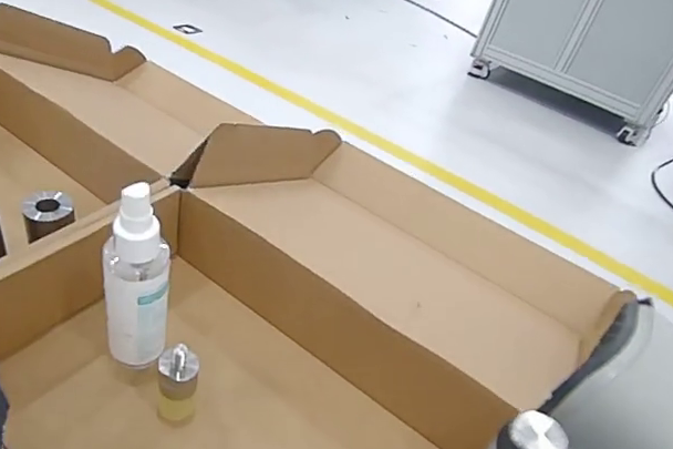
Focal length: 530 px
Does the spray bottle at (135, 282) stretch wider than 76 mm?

No

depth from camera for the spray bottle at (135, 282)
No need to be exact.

312 mm

